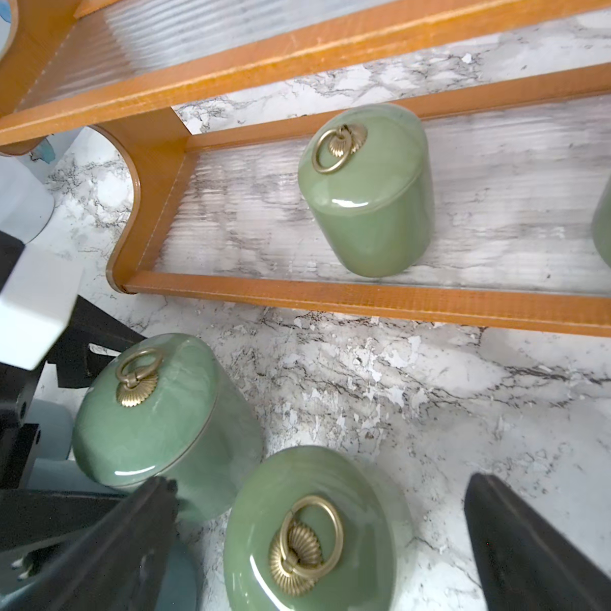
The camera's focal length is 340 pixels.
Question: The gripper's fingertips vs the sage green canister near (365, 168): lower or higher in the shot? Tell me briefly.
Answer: In the shot, the gripper's fingertips appear lower than the sage green canister near (365, 168).

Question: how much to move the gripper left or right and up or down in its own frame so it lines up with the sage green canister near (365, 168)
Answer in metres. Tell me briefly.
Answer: Go 0.026 meters to the right and 0.067 meters up.

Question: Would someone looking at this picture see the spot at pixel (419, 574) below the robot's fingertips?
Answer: Yes.

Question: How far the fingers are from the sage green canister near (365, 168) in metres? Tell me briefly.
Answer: Roughly 0.143 meters.

